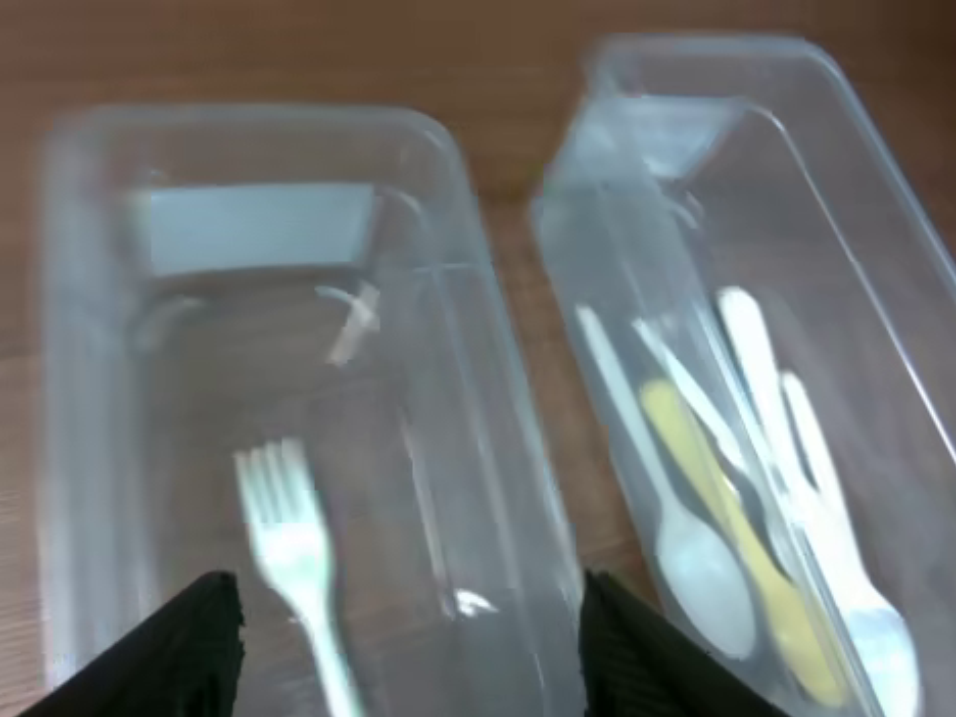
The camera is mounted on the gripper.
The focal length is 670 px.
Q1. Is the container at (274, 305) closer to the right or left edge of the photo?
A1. Left

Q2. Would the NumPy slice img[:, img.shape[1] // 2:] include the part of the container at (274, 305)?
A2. No

